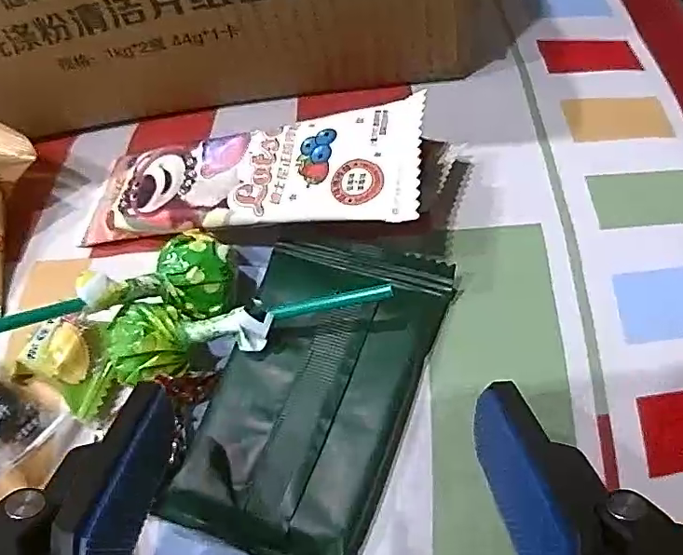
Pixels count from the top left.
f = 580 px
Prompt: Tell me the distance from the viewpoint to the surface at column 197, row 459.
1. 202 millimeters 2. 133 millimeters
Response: 2.

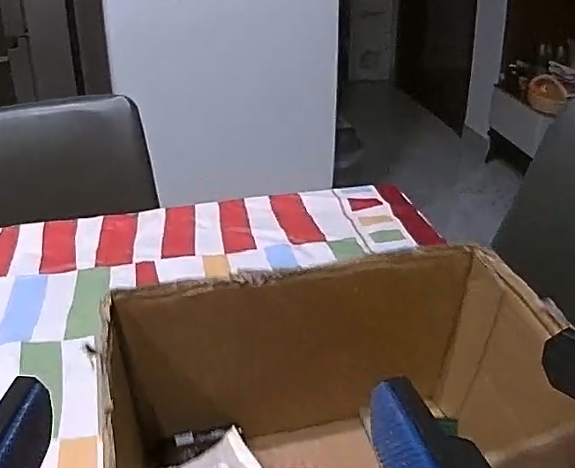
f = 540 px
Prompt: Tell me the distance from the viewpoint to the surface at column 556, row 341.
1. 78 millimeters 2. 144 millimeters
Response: 2.

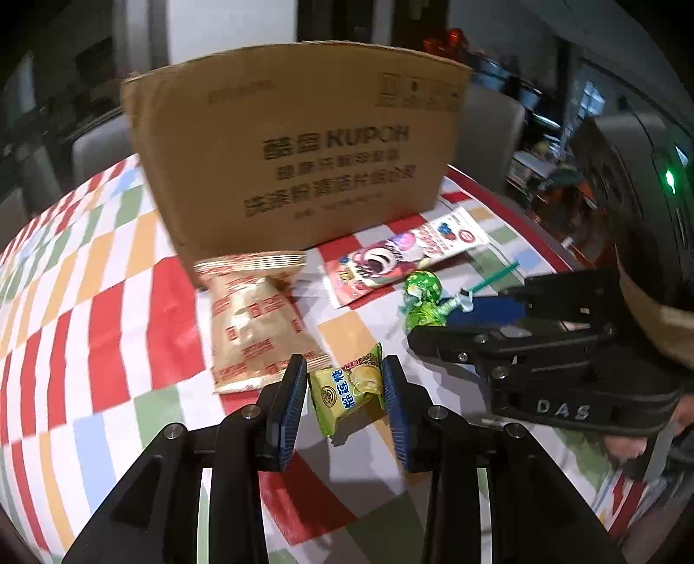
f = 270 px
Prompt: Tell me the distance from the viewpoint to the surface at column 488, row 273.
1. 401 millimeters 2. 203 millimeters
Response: 2.

